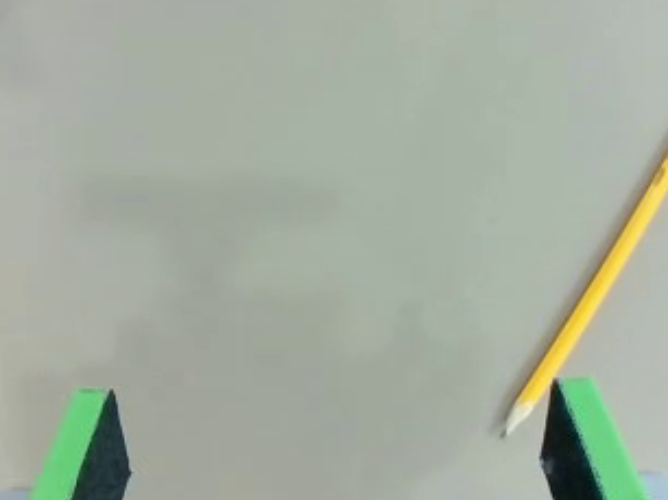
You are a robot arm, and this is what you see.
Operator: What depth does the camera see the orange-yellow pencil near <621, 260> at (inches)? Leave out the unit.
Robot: 12
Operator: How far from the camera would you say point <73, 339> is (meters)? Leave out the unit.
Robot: 0.25
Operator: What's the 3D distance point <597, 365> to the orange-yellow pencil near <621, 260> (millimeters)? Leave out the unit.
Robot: 45
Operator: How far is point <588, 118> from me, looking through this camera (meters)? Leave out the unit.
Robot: 0.31
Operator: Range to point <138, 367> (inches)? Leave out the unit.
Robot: 10
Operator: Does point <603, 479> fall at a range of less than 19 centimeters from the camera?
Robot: Yes.
